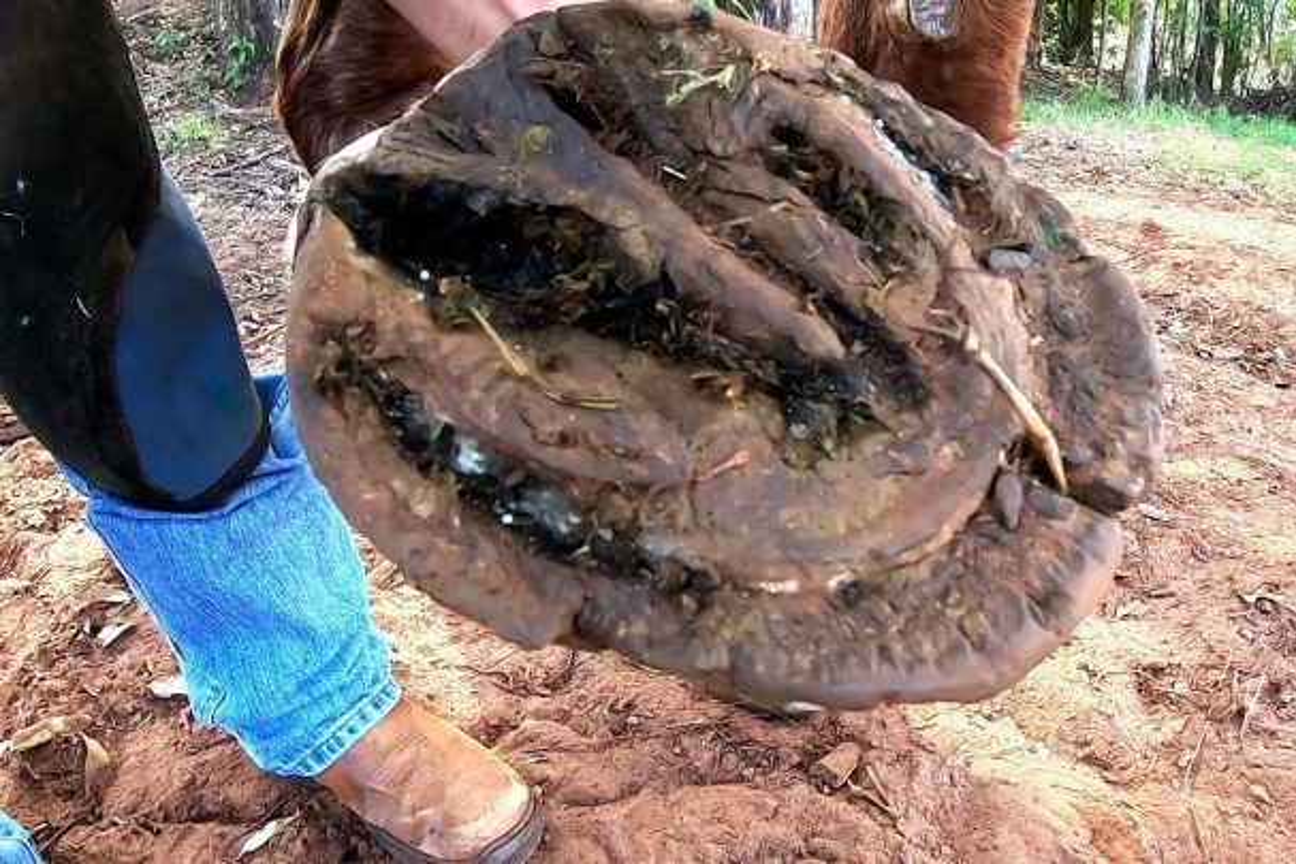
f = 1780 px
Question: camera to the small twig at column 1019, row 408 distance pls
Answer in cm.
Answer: 30.0

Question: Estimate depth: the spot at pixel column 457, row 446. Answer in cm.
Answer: 28.3

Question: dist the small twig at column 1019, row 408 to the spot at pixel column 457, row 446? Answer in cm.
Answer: 9.3

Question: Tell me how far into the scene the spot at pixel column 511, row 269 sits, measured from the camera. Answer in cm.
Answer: 30.0

